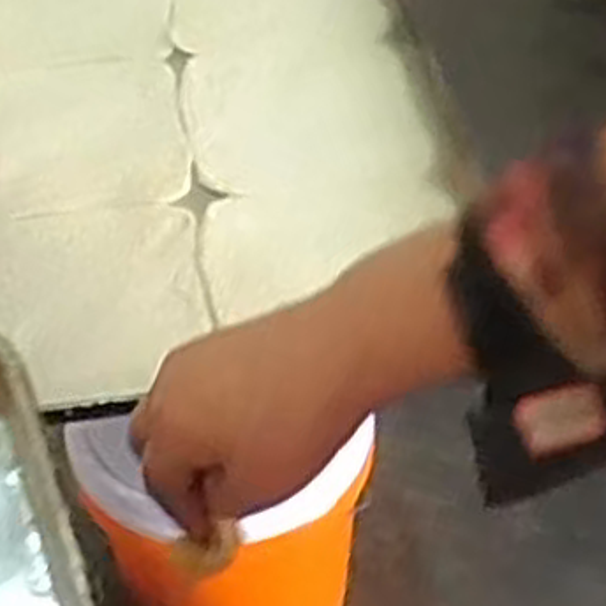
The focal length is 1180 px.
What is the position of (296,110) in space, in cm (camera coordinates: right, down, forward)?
(-0.5, -15.9, 97.9)

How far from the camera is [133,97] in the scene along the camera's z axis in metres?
0.98

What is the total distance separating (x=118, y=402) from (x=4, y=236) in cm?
20.4

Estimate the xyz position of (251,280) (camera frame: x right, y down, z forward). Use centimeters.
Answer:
(-3.7, -1.5, 83.4)

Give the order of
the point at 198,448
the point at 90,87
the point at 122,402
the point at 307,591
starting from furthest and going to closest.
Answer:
the point at 307,591
the point at 90,87
the point at 122,402
the point at 198,448

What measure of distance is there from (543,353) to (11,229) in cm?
54.4

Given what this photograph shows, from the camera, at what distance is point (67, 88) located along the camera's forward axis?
0.98 metres

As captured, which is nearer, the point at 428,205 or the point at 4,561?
the point at 4,561

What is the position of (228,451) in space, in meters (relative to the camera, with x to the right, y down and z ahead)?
(-0.028, 0.055, 0.436)

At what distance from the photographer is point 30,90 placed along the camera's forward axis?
3.247ft

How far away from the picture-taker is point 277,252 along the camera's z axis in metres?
0.85

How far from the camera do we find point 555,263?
1.311 feet

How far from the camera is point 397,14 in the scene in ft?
3.47

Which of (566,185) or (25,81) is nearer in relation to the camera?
(566,185)

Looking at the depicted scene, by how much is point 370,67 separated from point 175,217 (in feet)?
0.86

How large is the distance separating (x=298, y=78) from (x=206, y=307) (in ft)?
0.94

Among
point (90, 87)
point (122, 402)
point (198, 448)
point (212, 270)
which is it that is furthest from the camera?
point (90, 87)

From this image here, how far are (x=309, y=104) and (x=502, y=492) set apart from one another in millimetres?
616

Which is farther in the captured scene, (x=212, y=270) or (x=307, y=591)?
(x=307, y=591)

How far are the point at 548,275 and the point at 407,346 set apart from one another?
2.22 inches

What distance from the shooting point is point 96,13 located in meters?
1.05

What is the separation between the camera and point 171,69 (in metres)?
1.01

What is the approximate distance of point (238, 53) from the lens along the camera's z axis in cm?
102.5
